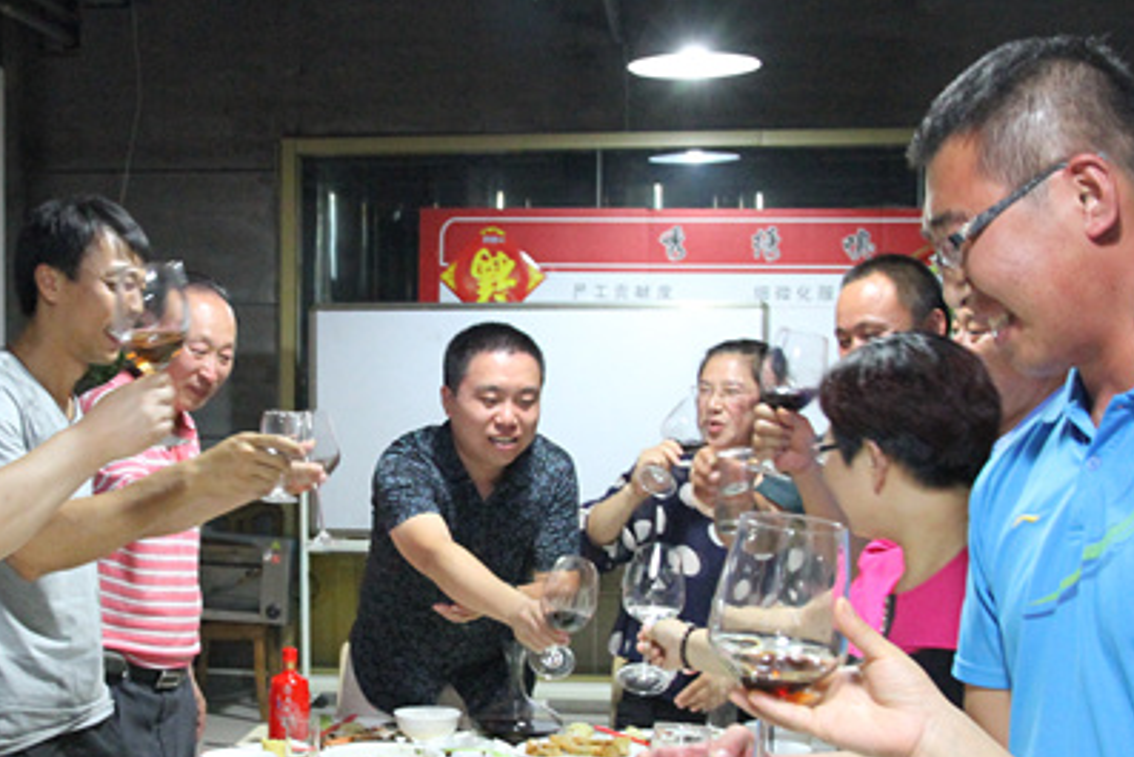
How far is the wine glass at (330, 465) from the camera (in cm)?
328.3
